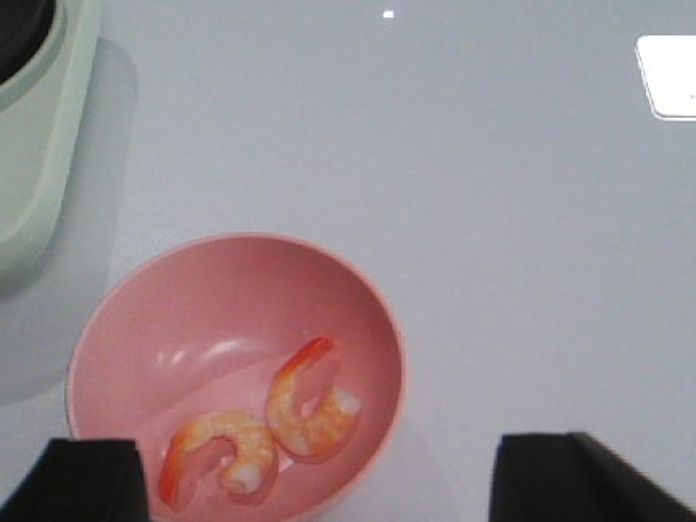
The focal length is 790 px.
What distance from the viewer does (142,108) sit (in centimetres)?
48.3

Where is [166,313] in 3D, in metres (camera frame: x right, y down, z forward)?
(-0.082, 0.024, 0.355)

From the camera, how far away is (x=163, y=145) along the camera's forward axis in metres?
0.47

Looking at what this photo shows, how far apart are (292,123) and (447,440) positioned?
0.22m

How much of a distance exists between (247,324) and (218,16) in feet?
0.83

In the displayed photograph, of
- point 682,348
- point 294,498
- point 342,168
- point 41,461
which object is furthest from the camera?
point 342,168

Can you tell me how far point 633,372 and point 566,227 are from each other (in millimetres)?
88

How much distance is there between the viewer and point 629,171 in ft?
1.49

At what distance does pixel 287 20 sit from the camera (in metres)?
0.53

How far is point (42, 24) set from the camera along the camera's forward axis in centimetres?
42.0

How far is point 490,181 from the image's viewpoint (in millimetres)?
449

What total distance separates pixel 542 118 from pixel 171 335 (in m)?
0.26

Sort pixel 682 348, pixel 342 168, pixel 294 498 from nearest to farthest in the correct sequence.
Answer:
pixel 294 498 → pixel 682 348 → pixel 342 168

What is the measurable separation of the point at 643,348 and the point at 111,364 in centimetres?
24.6

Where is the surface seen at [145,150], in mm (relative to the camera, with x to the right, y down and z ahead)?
(-119, -65, 462)

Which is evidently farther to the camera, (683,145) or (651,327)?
(683,145)

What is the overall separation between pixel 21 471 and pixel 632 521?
1.035 ft

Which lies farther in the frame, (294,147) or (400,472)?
(294,147)

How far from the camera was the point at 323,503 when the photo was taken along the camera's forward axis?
285mm

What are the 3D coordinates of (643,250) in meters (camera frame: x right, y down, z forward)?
(0.152, -0.005, 0.421)

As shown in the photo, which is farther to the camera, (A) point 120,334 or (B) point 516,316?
(B) point 516,316

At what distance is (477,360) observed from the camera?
1.255 ft

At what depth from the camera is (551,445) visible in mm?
117
